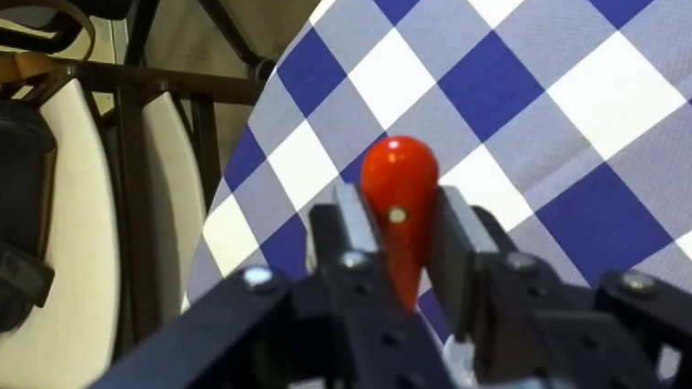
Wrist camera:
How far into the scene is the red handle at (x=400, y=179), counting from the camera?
~16 centimeters

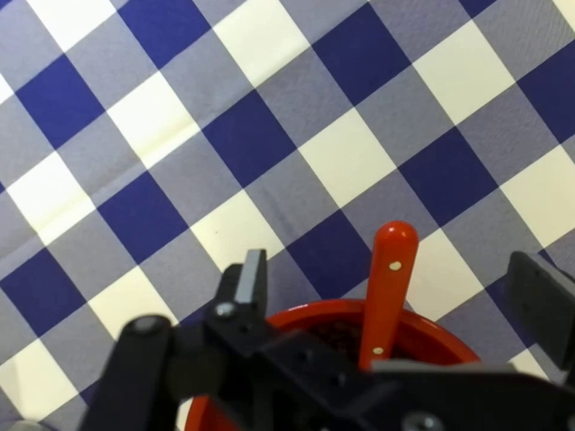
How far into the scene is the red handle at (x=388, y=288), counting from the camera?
~18 centimeters

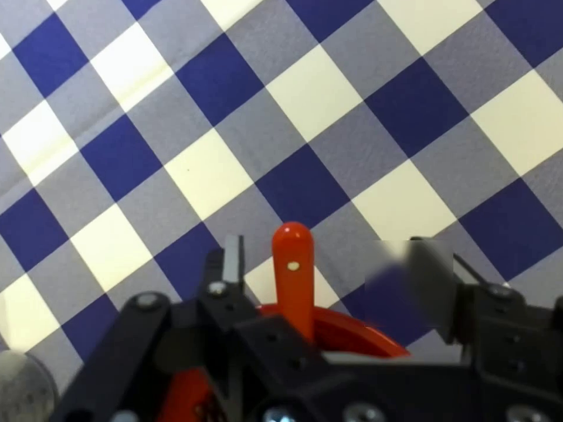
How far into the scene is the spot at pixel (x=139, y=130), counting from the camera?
~27 centimeters

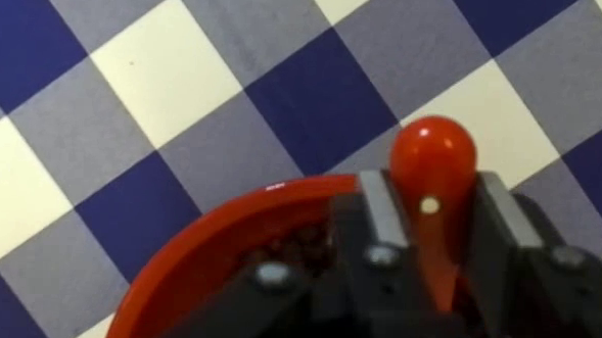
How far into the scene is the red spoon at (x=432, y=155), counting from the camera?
~16 centimeters

